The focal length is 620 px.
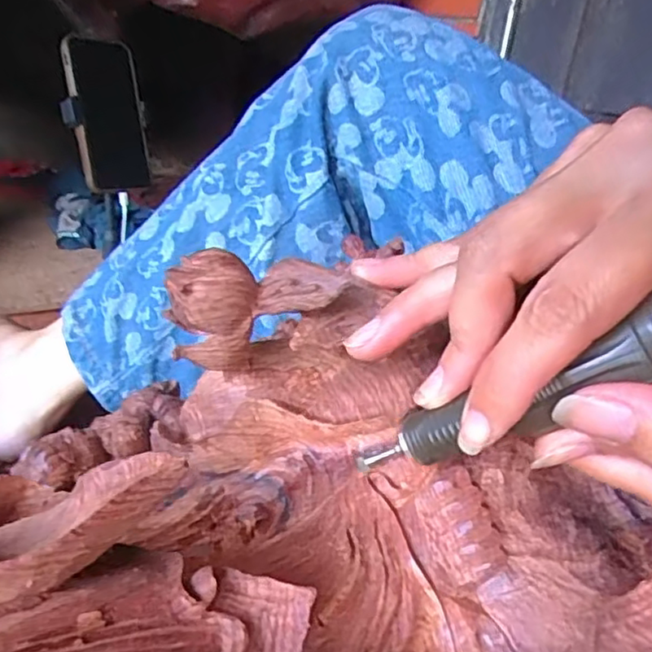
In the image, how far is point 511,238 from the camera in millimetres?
163

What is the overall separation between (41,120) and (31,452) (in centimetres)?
126.7

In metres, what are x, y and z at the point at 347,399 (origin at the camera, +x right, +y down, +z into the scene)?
(0.007, 0.026, 0.214)

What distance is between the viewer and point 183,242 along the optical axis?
0.449 meters

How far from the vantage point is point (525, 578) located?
18.3cm

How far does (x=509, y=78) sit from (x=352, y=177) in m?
0.113

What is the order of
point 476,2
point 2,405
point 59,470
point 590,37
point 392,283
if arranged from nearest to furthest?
point 392,283, point 59,470, point 2,405, point 590,37, point 476,2

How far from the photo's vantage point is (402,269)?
20.4 centimetres

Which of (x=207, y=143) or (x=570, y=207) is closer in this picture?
(x=570, y=207)

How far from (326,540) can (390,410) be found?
0.162ft

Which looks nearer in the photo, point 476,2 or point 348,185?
point 348,185

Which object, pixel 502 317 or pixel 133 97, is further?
pixel 133 97

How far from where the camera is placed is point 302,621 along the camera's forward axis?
137mm

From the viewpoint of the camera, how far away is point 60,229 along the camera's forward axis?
1018 mm

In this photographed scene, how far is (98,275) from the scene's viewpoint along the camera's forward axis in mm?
508

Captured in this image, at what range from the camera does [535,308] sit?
0.155m

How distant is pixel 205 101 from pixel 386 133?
1090 millimetres

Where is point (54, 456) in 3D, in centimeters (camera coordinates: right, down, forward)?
(-11.6, 5.6, 25.8)

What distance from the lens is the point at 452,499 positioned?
18.6cm

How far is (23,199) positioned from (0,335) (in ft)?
2.416

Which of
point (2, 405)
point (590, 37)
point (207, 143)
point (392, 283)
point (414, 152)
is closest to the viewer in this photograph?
point (392, 283)

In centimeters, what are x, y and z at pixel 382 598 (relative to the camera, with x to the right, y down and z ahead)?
(1.5, 7.4, 16.6)

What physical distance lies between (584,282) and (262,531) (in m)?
0.120
